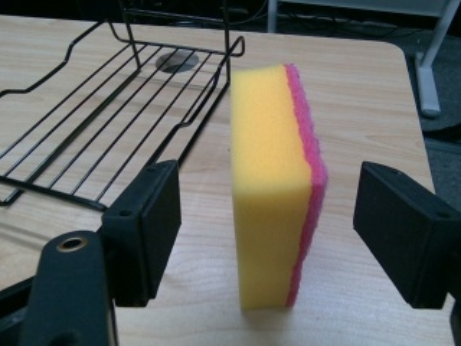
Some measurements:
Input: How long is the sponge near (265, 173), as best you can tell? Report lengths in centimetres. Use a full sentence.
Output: End to end, the sponge near (265, 173) spans about 12.4 centimetres.
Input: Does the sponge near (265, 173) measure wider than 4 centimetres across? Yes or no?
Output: No.
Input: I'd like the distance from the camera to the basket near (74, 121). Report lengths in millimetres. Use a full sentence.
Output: The distance between the lens and the basket near (74, 121) is 292 millimetres.
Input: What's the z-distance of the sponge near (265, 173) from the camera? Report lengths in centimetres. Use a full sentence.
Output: The camera sees the sponge near (265, 173) at a depth of 9.8 centimetres.
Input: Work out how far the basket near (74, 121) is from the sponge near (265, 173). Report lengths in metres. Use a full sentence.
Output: The sponge near (265, 173) lies at a distance from the basket near (74, 121) of about 0.259 metres.
